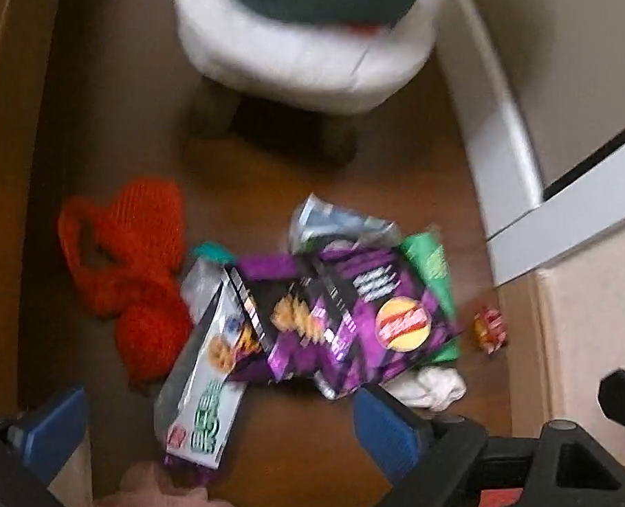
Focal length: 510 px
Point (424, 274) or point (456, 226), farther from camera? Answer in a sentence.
Point (456, 226) is deeper.
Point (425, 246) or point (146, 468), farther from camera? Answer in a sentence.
Point (425, 246) is deeper.
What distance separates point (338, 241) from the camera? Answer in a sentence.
It's roughly 520 mm from the lens.
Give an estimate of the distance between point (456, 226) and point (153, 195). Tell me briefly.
364 mm or so.
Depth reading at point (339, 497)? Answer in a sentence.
It's about 494 mm away.
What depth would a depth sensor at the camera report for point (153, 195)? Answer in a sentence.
It's about 508 mm away.
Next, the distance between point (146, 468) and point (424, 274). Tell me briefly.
About 336 mm.
